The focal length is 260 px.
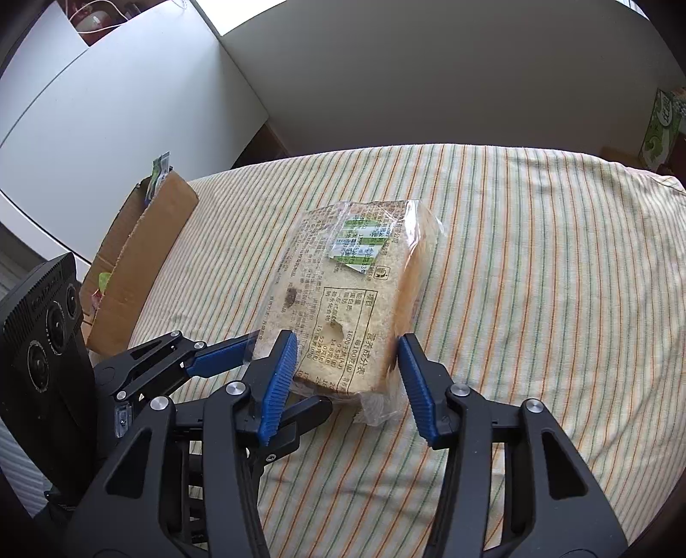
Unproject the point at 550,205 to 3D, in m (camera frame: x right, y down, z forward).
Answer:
(0.160, -0.051, 0.154)

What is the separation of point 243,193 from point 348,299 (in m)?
0.219

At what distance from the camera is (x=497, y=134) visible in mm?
524

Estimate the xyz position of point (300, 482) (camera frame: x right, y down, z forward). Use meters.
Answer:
(-0.028, 0.136, 0.128)

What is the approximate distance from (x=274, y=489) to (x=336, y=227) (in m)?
0.184

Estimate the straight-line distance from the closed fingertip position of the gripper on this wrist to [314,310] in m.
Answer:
0.025

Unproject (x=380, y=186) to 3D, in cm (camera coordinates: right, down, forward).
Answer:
(3.1, -7.3, 21.8)

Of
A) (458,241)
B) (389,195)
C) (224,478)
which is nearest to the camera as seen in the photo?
(224,478)

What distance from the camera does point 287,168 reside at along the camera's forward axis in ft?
0.900

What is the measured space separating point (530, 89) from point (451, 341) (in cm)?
61.4

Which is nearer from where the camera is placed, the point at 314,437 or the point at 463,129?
the point at 314,437

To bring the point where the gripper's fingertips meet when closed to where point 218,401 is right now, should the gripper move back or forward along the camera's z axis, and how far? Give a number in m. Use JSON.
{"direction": "back", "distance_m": 0.059}

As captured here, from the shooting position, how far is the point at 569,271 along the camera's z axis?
5.16 inches

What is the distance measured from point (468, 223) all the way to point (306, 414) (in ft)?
0.529

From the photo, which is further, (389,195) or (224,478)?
(389,195)

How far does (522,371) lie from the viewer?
0.120m

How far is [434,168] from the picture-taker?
20.8 centimetres

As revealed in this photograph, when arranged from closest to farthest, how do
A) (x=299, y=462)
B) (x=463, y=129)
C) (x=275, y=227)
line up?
1. (x=299, y=462)
2. (x=275, y=227)
3. (x=463, y=129)

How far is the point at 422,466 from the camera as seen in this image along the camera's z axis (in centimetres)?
11.3

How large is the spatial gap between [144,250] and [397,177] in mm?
297

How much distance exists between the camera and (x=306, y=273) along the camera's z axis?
15.4cm

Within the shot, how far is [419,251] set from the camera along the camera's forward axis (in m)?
0.142

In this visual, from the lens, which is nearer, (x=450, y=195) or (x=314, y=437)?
(x=314, y=437)

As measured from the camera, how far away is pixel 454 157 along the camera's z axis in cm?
20.7

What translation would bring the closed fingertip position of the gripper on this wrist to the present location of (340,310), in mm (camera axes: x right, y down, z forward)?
(-3, -17, 3)

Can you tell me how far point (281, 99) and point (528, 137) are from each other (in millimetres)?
679

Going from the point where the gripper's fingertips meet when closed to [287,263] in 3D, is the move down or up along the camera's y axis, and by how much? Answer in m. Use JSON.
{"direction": "up", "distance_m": 0.041}
